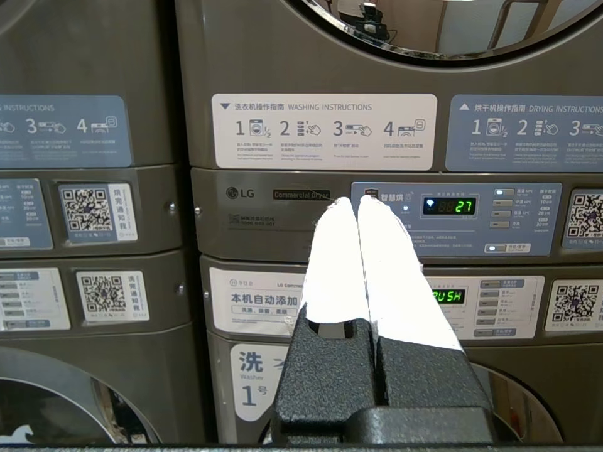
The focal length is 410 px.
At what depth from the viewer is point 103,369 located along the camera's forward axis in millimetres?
675

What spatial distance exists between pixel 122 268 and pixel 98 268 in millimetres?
35

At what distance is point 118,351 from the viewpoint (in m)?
0.666

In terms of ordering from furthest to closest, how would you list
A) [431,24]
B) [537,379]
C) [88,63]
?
[537,379] → [88,63] → [431,24]

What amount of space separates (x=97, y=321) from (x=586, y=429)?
0.822 m

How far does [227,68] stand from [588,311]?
616 mm

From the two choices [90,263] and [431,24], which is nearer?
[431,24]

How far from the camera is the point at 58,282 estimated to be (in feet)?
2.047

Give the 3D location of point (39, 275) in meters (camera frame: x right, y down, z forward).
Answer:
(-0.385, 0.074, 0.619)

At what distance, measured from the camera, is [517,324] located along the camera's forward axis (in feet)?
1.910

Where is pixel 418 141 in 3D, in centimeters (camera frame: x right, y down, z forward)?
(14.7, -10.6, 50.6)

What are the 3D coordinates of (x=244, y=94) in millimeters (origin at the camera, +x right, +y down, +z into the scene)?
(-71, -165, 516)

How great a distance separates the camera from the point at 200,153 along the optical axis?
1.838 ft

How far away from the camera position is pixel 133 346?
664 millimetres

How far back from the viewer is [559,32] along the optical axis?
0.463 meters

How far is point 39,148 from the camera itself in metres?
0.564

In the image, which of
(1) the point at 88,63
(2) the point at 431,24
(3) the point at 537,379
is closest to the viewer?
(2) the point at 431,24

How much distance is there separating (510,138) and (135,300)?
1.900 feet

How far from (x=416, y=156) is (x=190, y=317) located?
1.437 ft

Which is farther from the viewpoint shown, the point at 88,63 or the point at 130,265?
the point at 130,265

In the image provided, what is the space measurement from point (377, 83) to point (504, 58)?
0.155m

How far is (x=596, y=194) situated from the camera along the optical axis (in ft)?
1.724

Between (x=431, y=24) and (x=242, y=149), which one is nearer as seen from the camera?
(x=431, y=24)
